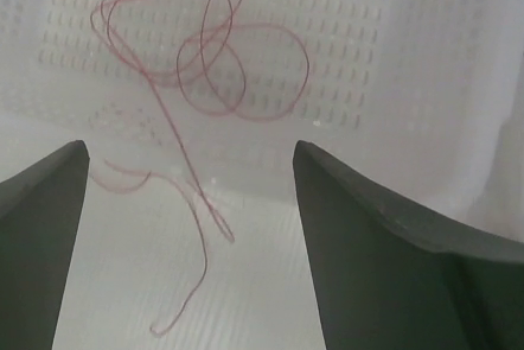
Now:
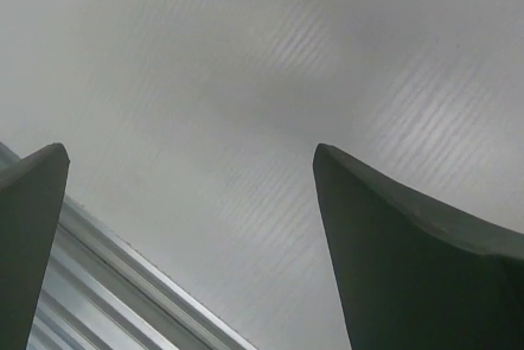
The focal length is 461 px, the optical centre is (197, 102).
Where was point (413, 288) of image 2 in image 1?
on the gripper
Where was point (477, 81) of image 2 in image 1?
out of view
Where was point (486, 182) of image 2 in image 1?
out of view
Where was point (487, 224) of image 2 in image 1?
on the gripper
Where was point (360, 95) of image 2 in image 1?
out of view
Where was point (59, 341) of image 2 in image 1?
out of view
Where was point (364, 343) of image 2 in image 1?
on the gripper
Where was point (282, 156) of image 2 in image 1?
out of view
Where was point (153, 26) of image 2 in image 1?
out of view
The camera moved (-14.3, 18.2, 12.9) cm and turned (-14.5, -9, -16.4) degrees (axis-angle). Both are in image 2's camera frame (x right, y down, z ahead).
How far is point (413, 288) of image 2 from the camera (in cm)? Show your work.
In image 1: it moves with the camera, so can't triangulate
Depth ≈ 8.3 cm
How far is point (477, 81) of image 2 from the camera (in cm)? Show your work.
In image 1: out of view, so can't triangulate
Depth ≈ 26.0 cm
